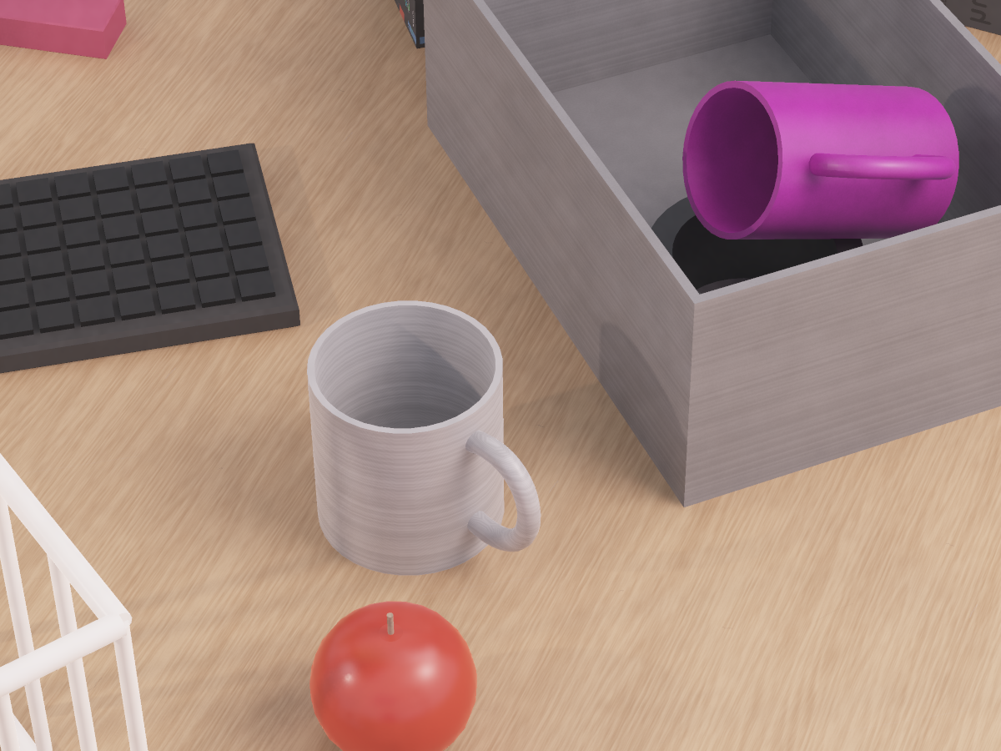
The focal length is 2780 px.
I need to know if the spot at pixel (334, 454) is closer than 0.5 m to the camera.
No
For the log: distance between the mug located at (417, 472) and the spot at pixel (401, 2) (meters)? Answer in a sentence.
They're about 0.41 m apart.
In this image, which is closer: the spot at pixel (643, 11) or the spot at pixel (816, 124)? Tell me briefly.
Should be the spot at pixel (816, 124).
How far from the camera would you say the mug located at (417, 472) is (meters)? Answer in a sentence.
Its depth is about 1.16 m.
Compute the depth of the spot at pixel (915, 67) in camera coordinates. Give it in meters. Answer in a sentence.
Its depth is about 1.33 m.
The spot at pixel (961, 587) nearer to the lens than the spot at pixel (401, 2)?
Yes
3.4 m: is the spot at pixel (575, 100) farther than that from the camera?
No
